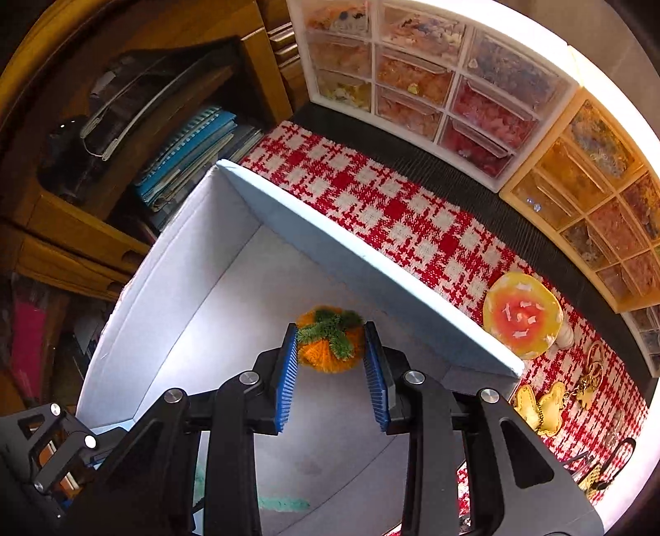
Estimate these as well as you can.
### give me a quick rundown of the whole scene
A black gripper with blue pads reaches over an open white box, with a fuzzy orange and green item between its fingers. The box sits by a red and white checked cloth holding a round yellow charm and some keychain-like trinkets. Clear-drawer organizers stand along the top and right, and wooden furniture with stacked books or papers is on the left.

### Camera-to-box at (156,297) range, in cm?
11.2

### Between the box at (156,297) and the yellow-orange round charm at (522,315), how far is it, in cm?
19.9

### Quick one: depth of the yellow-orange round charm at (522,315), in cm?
11.0

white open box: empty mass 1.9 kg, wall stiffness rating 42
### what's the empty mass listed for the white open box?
The white open box has a listed empty mass of 1.9 kg.

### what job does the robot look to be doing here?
It looks to be picking up or dropping off a small fuzzy orange and green item at the box.

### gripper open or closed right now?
The gripper is open, with a clear gap between its blue-padded fingers.

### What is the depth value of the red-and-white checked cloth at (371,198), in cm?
16.4

